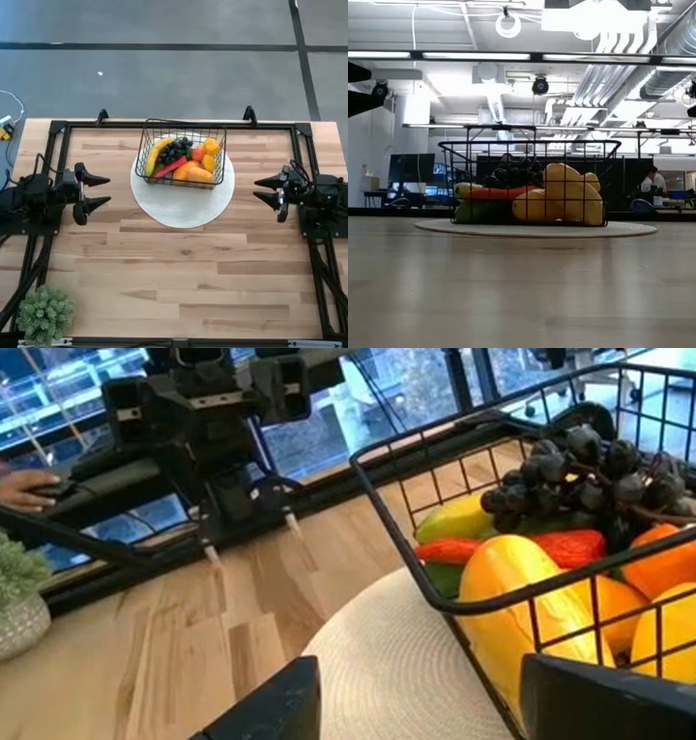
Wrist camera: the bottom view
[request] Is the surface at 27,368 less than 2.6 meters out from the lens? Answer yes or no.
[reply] no
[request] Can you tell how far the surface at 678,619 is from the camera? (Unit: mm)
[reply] 286 millimeters or so.
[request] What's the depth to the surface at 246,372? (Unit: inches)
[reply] Around 23.4 inches.
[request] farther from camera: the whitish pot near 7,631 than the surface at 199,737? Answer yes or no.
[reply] yes
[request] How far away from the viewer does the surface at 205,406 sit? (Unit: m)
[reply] 0.565 meters.
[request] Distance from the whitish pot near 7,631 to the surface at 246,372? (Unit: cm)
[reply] Estimated: 38.2 centimeters.
